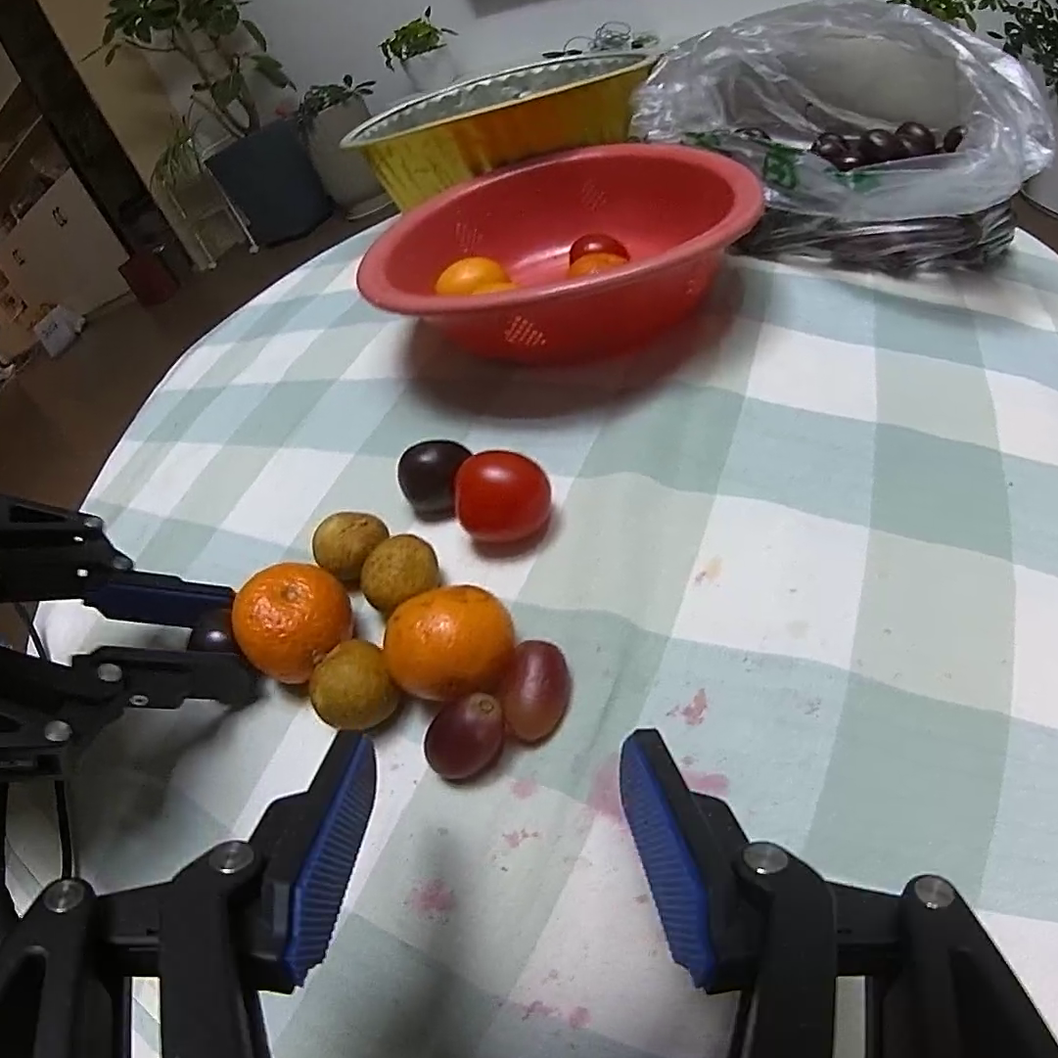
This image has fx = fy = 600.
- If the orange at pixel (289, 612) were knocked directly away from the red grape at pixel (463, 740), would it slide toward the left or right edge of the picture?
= left
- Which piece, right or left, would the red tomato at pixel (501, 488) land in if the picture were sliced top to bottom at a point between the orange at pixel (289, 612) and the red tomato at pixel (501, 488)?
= right
